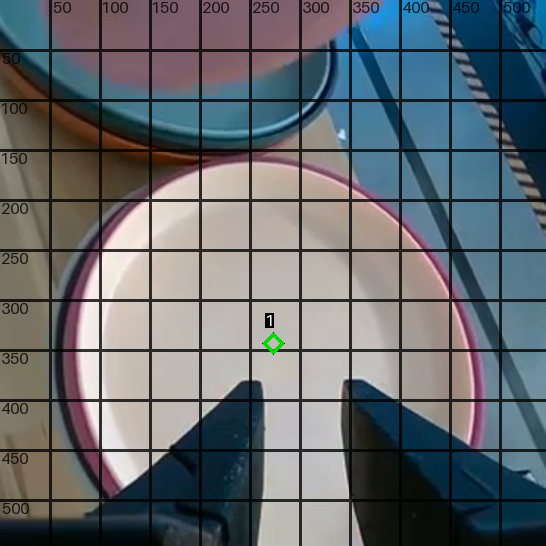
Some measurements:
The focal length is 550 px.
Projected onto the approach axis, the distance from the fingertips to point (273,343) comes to 0.143 m.
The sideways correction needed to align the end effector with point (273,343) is 0.004 m to the left.
